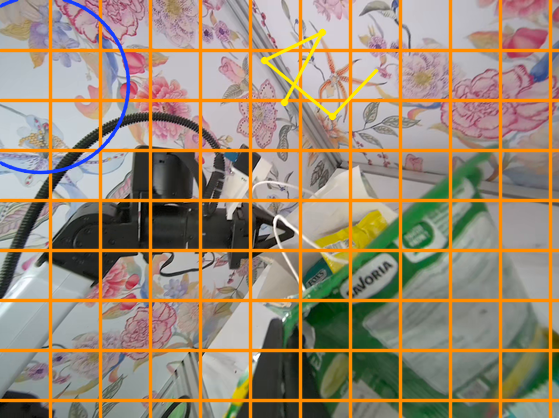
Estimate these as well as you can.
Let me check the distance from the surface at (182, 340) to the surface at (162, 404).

Somewhere around 15.5 cm.

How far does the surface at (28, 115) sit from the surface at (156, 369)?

About 66.3 cm.

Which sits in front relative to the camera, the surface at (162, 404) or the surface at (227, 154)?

Closer: the surface at (227, 154)

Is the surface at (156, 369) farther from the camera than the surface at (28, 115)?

Yes

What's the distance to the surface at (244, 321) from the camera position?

The depth is 67.3 cm.

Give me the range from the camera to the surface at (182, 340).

Approximately 72.1 cm.

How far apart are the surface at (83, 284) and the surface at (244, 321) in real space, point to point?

I'd say 48.4 cm.

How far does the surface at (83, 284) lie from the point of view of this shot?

About 25.6 cm.

